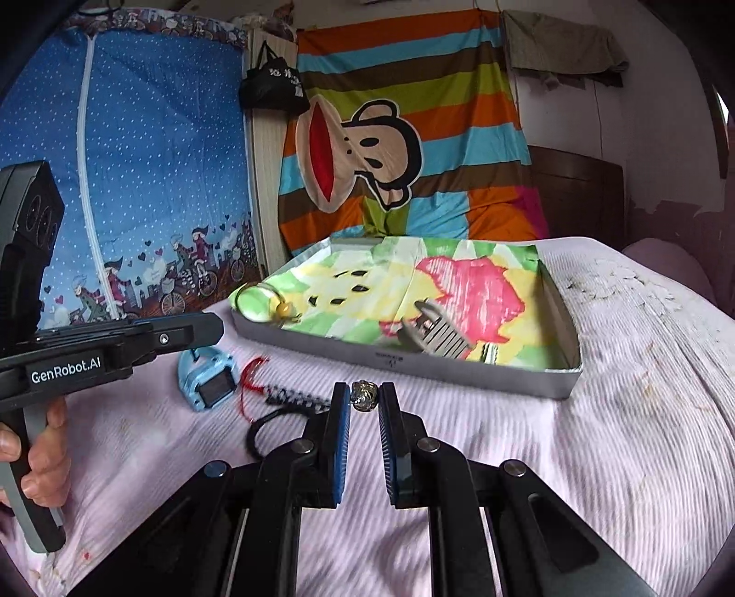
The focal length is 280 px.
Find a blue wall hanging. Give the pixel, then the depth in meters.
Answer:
[138, 184], 0.601 meters

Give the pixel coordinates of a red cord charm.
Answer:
[251,377]

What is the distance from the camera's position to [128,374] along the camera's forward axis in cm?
8.3

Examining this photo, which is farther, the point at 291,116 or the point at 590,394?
the point at 291,116

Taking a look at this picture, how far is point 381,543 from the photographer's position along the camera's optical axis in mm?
117

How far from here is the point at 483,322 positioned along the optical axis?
0.950 ft

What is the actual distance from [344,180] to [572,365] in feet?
4.196

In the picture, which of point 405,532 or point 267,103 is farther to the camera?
point 267,103

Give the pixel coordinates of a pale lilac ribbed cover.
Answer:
[597,436]

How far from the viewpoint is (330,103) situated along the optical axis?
119.1 centimetres

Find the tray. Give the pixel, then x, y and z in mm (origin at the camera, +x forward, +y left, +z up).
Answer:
(395, 361), at (224, -27, -33)

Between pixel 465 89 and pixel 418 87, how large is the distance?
255 millimetres

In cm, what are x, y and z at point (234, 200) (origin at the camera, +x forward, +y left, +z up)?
(100.1, 52.2, 48.8)

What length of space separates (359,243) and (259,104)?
3.485 feet

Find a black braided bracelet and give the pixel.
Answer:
(267, 425)

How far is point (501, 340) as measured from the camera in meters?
0.261

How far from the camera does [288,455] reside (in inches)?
2.90

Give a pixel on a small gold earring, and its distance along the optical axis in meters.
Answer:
(364, 396), 0.121 meters

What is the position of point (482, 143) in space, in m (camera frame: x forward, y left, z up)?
(1.102, -0.589, 0.872)

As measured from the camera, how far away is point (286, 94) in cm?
95.6

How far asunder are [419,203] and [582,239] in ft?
2.986

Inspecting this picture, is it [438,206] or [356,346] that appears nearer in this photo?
[356,346]

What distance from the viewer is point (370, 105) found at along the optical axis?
1.227m
